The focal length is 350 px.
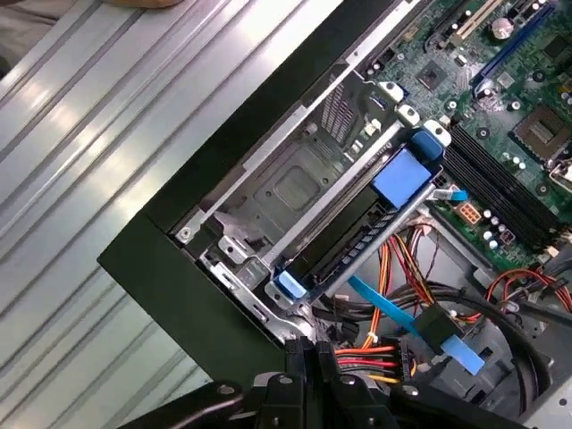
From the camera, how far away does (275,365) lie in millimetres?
176

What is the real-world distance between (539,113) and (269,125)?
290 millimetres

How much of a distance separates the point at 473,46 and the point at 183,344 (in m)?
0.357

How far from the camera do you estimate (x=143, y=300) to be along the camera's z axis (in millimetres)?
180

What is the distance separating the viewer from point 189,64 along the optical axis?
1.175 ft

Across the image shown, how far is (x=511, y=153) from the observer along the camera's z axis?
12.92 inches

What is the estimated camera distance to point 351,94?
0.220 m

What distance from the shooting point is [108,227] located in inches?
14.08

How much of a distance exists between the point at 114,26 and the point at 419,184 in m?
0.350

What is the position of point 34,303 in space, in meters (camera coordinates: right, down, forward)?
(-0.257, 0.086, 0.357)

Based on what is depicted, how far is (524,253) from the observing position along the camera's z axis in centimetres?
32.6

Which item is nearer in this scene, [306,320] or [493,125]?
[306,320]

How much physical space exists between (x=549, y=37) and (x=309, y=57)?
0.962 ft

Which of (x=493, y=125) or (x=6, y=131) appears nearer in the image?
(x=493, y=125)

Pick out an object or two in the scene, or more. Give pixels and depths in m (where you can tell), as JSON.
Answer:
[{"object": "flat blue cable", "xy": [392, 308]}, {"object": "disk", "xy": [399, 175], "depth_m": 0.191}]

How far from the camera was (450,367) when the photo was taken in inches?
11.17

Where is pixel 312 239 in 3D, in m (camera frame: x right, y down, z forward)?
(0.014, 0.012, 0.197)

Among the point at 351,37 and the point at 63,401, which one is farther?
the point at 63,401
